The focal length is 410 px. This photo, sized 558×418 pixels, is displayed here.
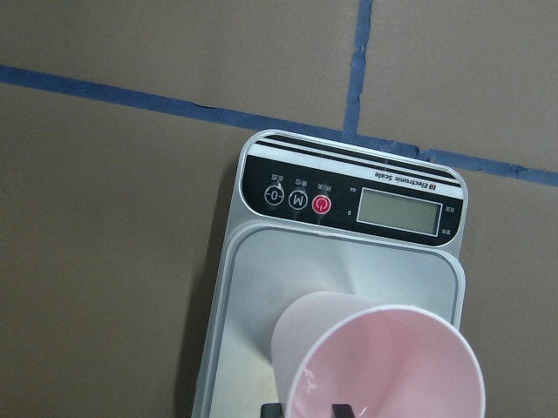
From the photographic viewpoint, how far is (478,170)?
28.1cm

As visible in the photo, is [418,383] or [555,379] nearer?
[418,383]

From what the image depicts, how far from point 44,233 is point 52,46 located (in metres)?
0.108

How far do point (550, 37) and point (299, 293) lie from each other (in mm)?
260

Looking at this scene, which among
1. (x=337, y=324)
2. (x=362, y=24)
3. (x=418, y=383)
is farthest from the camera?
(x=362, y=24)

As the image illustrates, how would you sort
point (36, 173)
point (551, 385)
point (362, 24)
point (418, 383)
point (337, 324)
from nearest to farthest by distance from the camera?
point (337, 324)
point (418, 383)
point (36, 173)
point (362, 24)
point (551, 385)

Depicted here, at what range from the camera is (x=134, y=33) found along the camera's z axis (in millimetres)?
242

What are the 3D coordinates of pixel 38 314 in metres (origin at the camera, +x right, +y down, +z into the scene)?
(-0.138, 0.060, 0.232)

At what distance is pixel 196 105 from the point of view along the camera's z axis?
0.813 ft

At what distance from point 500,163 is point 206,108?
20.5 cm

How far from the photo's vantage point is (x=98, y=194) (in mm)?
238

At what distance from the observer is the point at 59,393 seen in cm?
23.5

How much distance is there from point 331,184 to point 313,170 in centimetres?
1.4

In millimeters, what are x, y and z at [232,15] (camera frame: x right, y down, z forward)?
(-29, -122, 252)

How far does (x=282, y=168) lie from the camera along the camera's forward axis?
240 millimetres

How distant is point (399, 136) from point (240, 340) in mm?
166

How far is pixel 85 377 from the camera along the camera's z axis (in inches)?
9.33

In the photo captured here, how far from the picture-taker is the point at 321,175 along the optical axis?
24.3 centimetres

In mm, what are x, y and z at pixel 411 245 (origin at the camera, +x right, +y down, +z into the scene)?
(81, 21, 250)

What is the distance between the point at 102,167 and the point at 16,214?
0.178 ft

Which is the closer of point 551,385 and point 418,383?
point 418,383

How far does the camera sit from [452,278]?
0.810 feet

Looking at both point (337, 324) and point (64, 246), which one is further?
point (64, 246)
